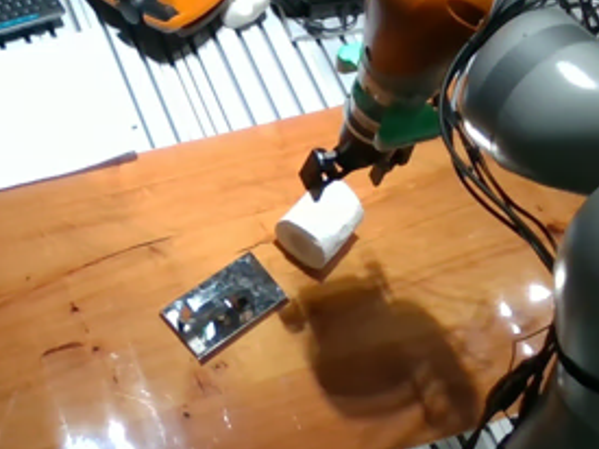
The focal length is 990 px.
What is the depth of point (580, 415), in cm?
85.2
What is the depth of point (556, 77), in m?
0.824
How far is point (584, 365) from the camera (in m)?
0.799
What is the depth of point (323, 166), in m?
1.233
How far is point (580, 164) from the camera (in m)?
0.834
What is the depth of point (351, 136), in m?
1.202
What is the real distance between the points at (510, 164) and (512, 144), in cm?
2.7
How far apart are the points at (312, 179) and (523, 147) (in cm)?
43.4
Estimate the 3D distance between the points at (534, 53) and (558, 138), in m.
0.080
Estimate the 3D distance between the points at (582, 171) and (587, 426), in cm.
21.8
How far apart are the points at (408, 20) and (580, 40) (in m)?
0.182
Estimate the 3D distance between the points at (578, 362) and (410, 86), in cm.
39.2
